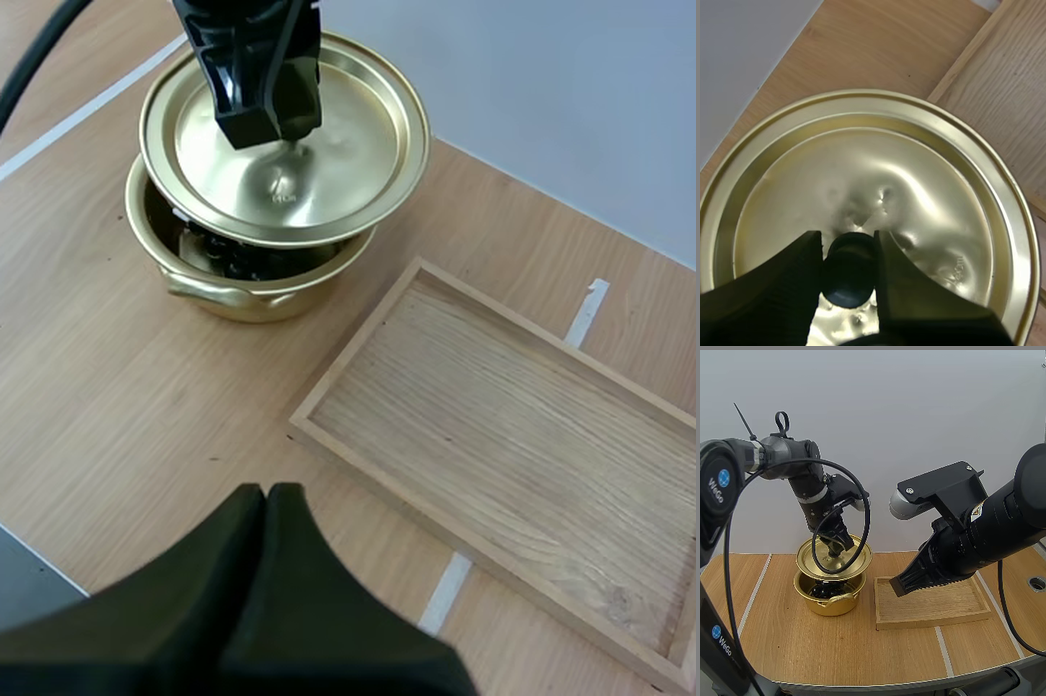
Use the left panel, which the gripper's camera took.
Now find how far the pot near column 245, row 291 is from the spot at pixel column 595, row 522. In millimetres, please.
Approximately 256 mm.
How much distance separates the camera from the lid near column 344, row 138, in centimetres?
It's roughly 33.6 cm from the lens.
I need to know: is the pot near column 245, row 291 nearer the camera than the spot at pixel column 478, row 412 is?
Yes
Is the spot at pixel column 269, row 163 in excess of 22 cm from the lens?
Yes
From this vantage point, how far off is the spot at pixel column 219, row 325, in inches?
I'd say 15.6 in.
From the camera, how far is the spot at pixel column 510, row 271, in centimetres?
Estimated at 44.9 cm.
